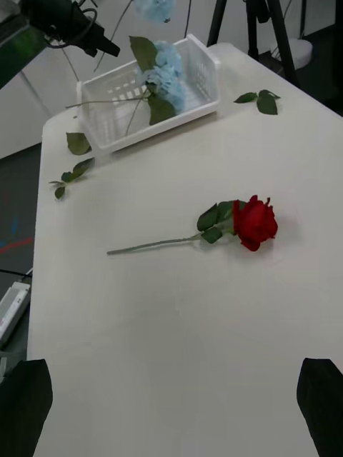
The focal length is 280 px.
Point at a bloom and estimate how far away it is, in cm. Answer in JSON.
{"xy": [256, 223], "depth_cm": 42.2}
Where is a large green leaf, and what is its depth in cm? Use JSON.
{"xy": [146, 53], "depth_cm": 73.5}
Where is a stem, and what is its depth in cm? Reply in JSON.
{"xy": [118, 26], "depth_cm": 195.8}
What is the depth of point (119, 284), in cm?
49.6
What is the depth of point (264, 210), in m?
0.424
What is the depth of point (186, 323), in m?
0.419
